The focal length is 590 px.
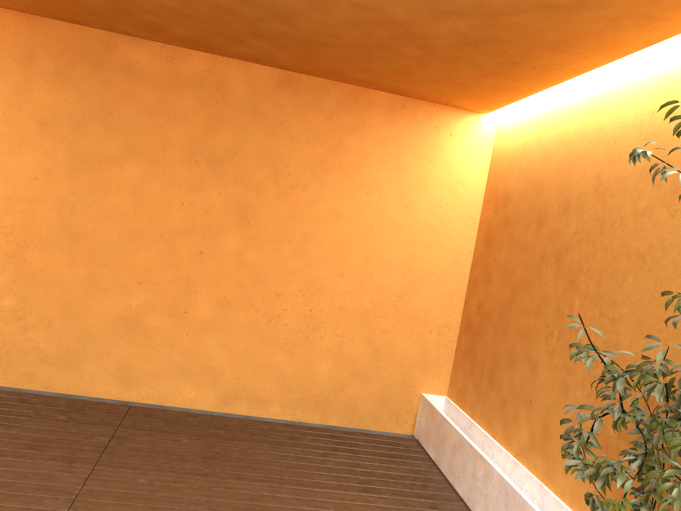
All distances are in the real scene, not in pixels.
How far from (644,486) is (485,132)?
140 inches

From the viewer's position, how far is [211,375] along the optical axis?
511cm

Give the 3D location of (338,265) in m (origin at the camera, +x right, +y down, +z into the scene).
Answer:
(-0.01, 0.09, 5.21)

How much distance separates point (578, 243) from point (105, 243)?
3.65m

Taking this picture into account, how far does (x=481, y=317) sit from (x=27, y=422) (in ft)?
11.7

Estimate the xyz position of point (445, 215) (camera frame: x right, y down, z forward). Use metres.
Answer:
(0.95, -0.36, 5.33)

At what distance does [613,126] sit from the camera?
3.59 meters

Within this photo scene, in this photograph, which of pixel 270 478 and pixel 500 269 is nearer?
pixel 270 478

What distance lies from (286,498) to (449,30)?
303 cm

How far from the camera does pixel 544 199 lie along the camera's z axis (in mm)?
4276

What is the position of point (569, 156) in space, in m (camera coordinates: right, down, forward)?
(1.57, -0.68, 4.03)

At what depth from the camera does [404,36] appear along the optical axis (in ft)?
12.1

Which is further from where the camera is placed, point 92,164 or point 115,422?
point 92,164

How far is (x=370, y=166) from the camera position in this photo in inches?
205

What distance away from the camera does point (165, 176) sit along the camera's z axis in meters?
4.93

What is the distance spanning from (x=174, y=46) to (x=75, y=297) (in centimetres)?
223

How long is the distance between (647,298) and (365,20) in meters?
2.22

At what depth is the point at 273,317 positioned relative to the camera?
16.9 feet

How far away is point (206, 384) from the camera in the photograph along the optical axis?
510cm

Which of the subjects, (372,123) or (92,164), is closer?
(92,164)

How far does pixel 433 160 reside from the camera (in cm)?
528

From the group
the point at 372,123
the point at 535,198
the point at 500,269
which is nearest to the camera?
the point at 535,198

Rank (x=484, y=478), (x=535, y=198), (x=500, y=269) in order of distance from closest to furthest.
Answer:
(x=484, y=478), (x=535, y=198), (x=500, y=269)
